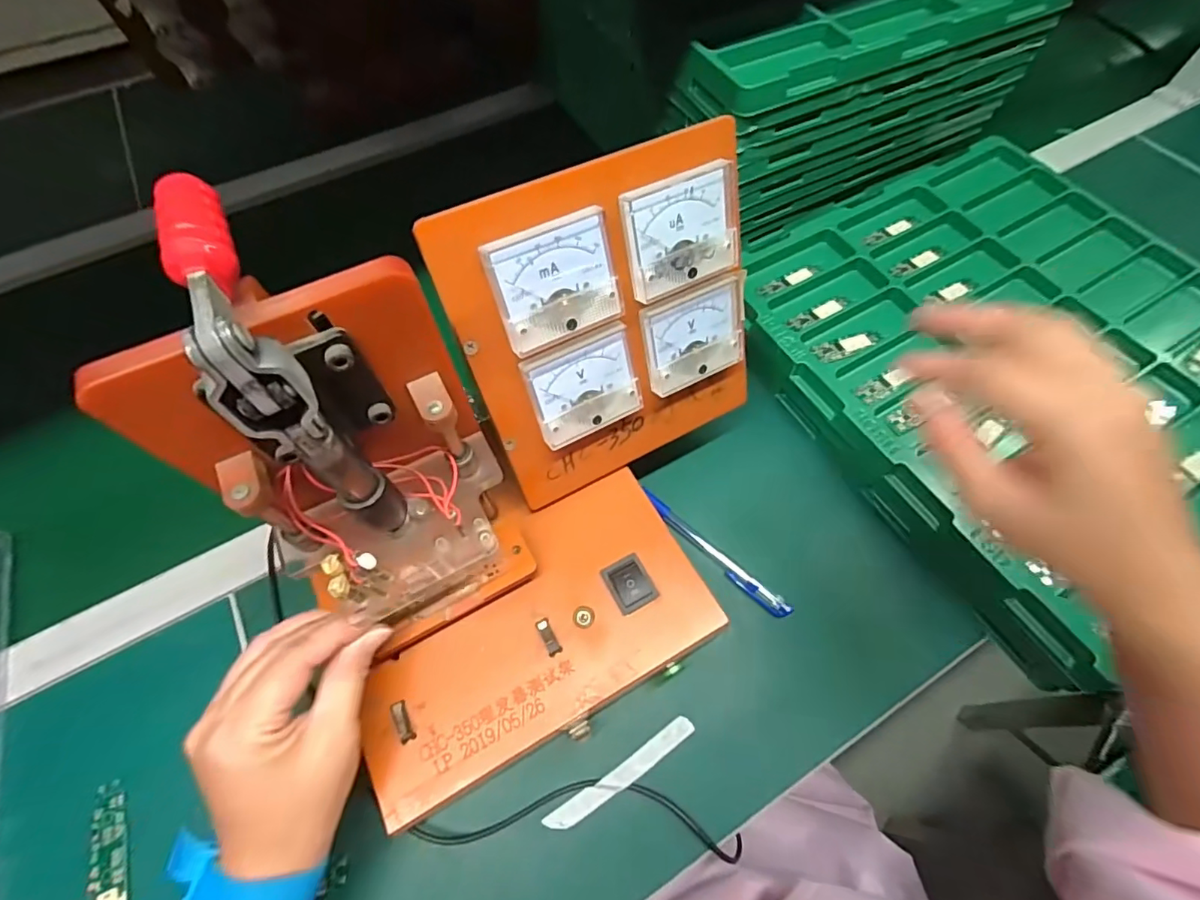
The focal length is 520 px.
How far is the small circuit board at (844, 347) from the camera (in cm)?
43.7
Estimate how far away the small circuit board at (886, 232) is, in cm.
50.0
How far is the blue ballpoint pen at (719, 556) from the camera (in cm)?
39.1
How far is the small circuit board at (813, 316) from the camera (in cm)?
45.4
